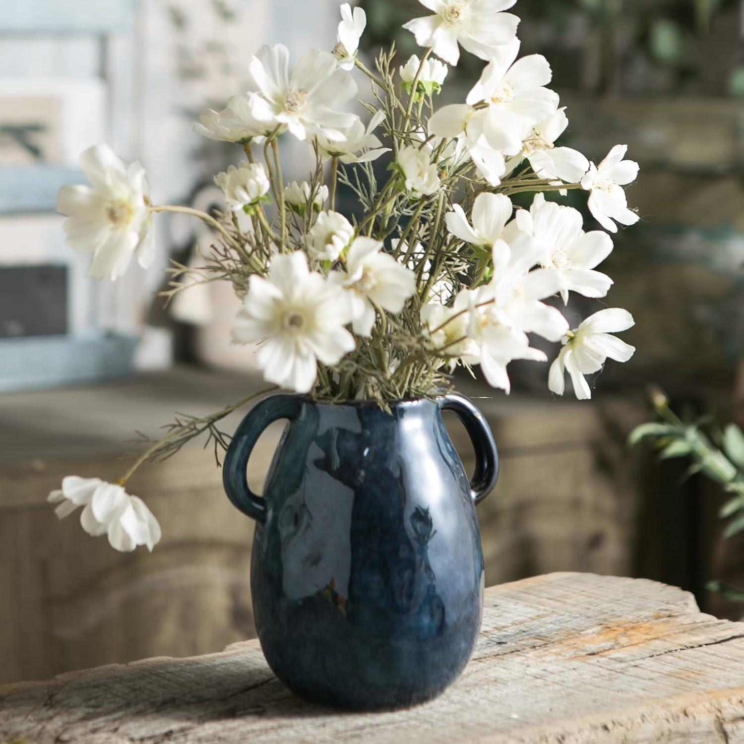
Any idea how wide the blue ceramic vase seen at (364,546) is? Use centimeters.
19.2 centimeters, roughly.
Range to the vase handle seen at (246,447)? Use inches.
43.6 inches.
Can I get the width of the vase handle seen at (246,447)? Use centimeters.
That'd be about 1.5 centimeters.
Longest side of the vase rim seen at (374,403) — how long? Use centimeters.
That's around 9.0 centimeters.
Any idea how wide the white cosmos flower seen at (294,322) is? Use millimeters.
80 millimeters
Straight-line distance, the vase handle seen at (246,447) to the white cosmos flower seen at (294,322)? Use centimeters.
Around 14.0 centimeters, point to point.
